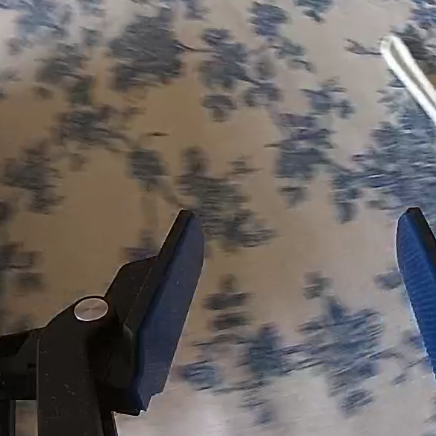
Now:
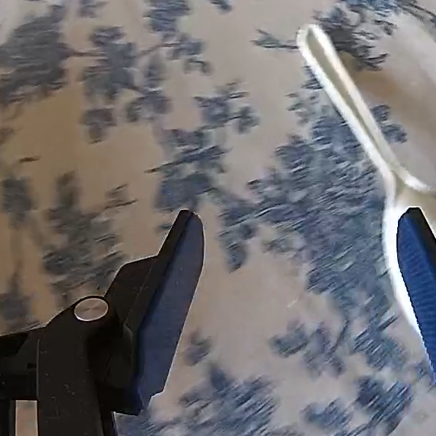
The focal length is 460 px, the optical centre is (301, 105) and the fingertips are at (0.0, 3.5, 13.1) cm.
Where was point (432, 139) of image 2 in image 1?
out of view
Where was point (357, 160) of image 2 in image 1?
[435, 142]
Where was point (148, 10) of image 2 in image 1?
[251, 18]
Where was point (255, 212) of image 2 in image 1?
[359, 179]
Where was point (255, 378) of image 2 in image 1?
[365, 308]
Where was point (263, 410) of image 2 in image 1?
[371, 334]
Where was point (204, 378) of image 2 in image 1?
[322, 310]
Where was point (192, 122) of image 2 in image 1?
[301, 108]
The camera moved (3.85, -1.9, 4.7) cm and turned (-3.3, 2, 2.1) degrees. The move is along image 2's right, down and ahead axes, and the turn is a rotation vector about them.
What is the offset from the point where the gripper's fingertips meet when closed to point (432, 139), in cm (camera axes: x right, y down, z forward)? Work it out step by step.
In image 1: out of view, so can't triangulate
Depth ~ 19.7 cm
Right of the camera ~ 5.8 cm
Down from the camera ~ 1.5 cm
From the fingertips = (right, down, depth) - fingertips = (5.8, 1.5, 19.7) - (0.0, 3.5, 13.1) = (5.8, -2.0, 6.6) cm
Would closing now pinch that exact spot? no
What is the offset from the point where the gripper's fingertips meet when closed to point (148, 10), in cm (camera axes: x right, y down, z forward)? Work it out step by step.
In image 1: (251, 18)
Lens distortion: too large to triangulate
Depth ~ 23.4 cm
Right of the camera ~ -8.2 cm
Down from the camera ~ -5.1 cm
From the fingertips = (right, down, depth) - fingertips = (-8.2, -5.1, 23.4) - (0.0, 3.5, 13.1) = (-8.2, -8.6, 10.3) cm
Would closing now pinch that exact spot? no
